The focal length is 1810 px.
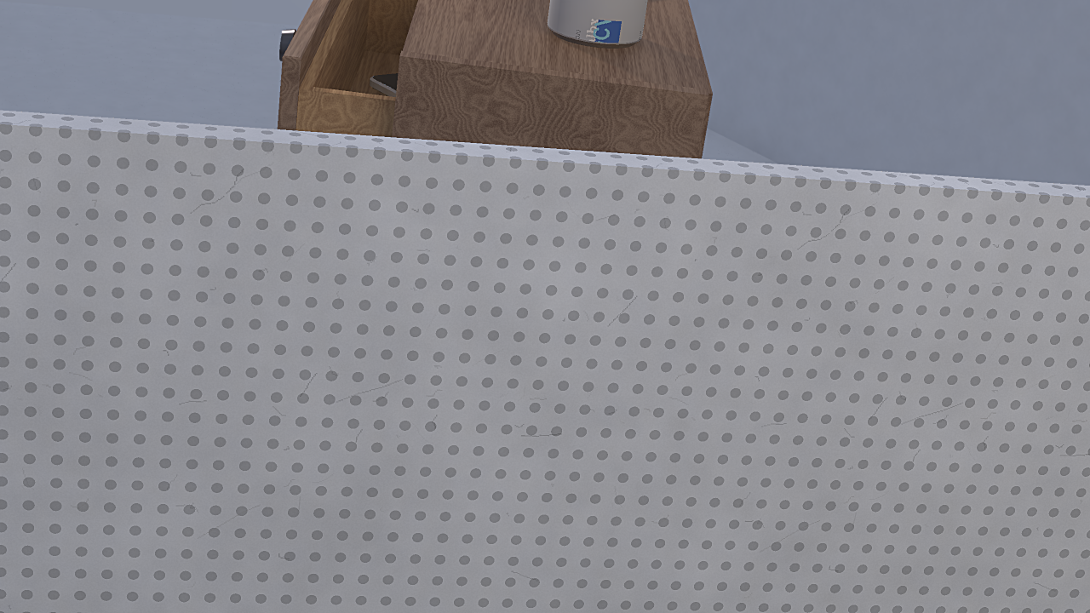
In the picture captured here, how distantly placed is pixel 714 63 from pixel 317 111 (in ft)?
14.196

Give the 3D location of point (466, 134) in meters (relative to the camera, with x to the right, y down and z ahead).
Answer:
(-0.051, -0.110, 1.165)

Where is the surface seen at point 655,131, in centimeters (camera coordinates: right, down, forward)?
(7.1, -11.2, 116.3)

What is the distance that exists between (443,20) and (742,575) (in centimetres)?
45.8

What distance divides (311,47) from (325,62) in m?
0.032

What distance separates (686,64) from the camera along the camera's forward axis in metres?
1.217

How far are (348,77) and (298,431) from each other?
1.952 ft

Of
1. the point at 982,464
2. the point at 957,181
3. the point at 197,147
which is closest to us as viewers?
the point at 197,147

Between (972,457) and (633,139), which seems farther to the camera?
(633,139)

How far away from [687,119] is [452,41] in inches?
6.52

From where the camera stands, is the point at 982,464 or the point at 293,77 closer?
the point at 982,464

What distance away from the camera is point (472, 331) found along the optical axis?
910 mm

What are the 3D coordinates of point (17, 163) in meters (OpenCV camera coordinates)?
(-0.243, -0.066, 0.837)

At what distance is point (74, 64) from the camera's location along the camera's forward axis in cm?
526.0

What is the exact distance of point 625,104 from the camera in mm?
1156

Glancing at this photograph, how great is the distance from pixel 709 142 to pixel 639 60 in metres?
4.176

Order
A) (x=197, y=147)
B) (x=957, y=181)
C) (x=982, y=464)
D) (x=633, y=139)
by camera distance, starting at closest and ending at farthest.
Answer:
(x=197, y=147)
(x=957, y=181)
(x=982, y=464)
(x=633, y=139)

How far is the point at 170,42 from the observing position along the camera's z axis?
5590 millimetres

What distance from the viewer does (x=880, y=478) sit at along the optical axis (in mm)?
987

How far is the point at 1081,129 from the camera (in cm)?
437.4

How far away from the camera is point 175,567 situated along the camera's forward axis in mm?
938

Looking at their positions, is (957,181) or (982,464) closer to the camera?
(957,181)

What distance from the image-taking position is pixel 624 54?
1.219m
